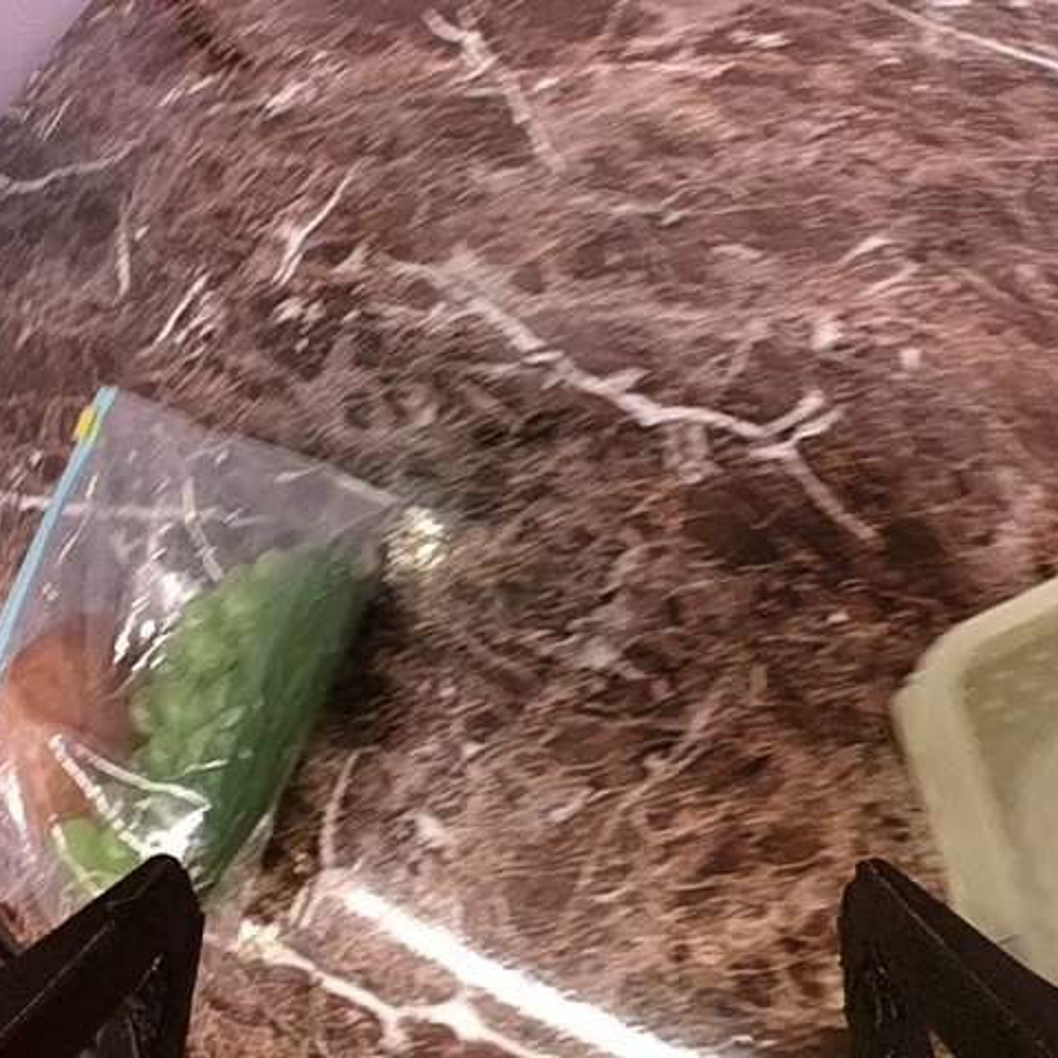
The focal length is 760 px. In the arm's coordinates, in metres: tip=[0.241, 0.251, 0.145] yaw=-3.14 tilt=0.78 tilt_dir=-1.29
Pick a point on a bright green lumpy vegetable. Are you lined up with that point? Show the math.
Bright green lumpy vegetable: pixel (225, 704)
Spot straight below the gripper: (636, 824)
Gap right in the image ~ -0.121 m
Gap up in the image ~ 0.034 m
Image right, in the arm's axes = (cos(yaw), sin(yaw)) = (cos(-3.14), sin(-3.14)) = (-1.000, -0.002)
Image up, in the arm's axes = (-sin(yaw), cos(yaw)) = (0.002, -1.000)
Move = gap right * image right + gap up * image up = -0.121 * (-1.000, -0.002) + 0.034 * (0.002, -1.000) = (0.121, -0.034) m
Goal = tip + move = (0.241, 0.251) + (0.121, -0.034) = (0.362, 0.217) m
Distance to move = sqrt(0.121**2 + (-0.034)**2) = 0.126 m
Lined up (within 0.02 m)? 0.126 >= 0.02, so no
